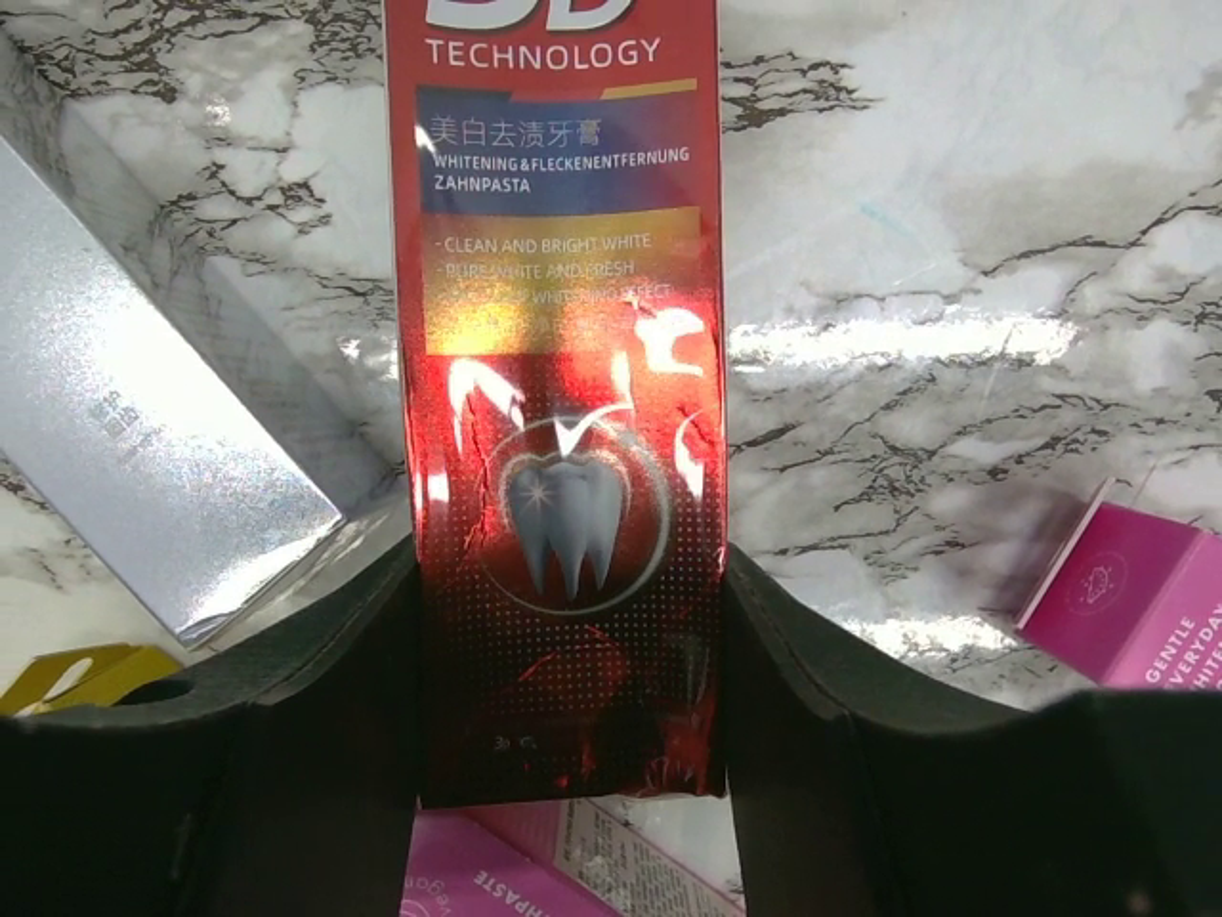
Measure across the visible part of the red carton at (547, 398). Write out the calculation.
Physical size ≈ 5.2 cm
Edges: (408, 403), (722, 393)
Size in pixels = sqrt((722 - 408)^2 + (403 - 393)^2) = 314 px
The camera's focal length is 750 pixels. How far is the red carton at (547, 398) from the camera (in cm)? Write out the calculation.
Depth = focal length * physical size / size in pixels = 750 * 5.2 / 314 = 12.4 cm
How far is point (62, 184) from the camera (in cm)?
12.8
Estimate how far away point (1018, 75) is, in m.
0.17
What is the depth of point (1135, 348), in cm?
17.2
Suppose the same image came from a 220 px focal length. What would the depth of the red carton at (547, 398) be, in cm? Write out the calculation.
Depth = focal length * physical size / size in pixels = 220 * 5.2 / 314 = 3.6 cm
